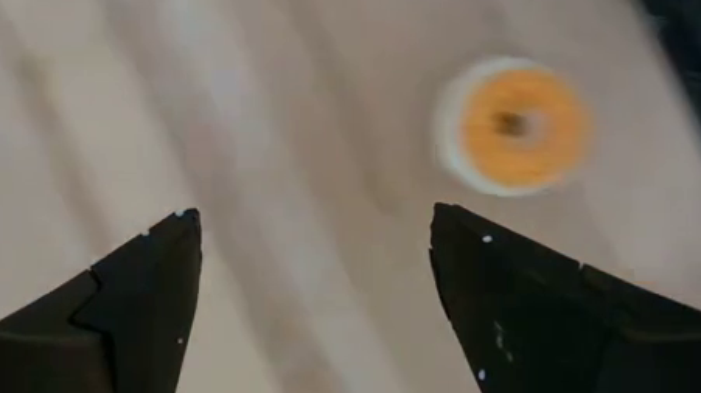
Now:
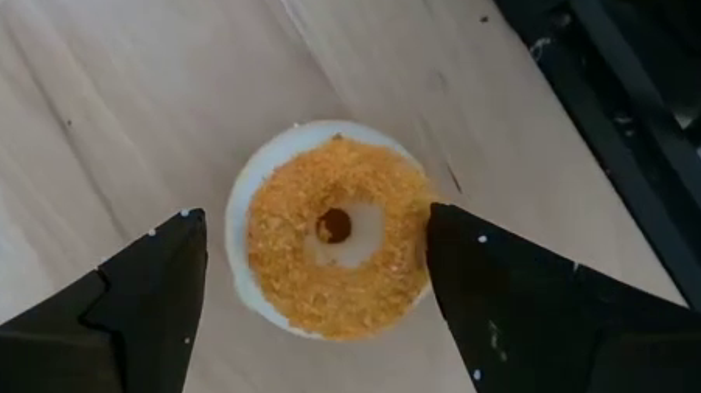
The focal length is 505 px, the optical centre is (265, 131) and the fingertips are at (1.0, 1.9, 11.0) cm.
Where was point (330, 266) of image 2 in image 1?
[510, 147]
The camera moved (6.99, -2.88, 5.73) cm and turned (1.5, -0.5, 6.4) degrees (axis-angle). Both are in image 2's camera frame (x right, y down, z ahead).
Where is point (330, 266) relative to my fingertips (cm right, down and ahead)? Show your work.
Same point in image 1: (510, 147)
Lens distortion: small
With the camera's turn undone = (510, 147) rotated by (-1.5, 0.5, -6.4) degrees = (517, 133)
Shift in x = 517 - 330 = 187 px
Pixels from centre = 517 - 265 = 252 px
Depth = (focal length · move right - pixels from centre · move ahead) / shift = (505 · 6.99 - 252 · 5.73) / 187 = (3529.95 - 1443.96) / 187 = 2085.99 / 187 = 11.2 cm
Right of the camera = (x - centre x) · depth / focal length = (330 - 265) · 11.2 / 505 = 1.4 cm
Down from the camera = (y - centre y) · depth / focal length = (266 - 131) · 11.2 / 505 = 3.0 cm
Offset = (right, down, depth) - fingertips = (1.4, 3.0, 11.2) - (1.0, 1.9, 11.0) = (0.4, 1.1, 0.2) cm
Between the fingers? maybe
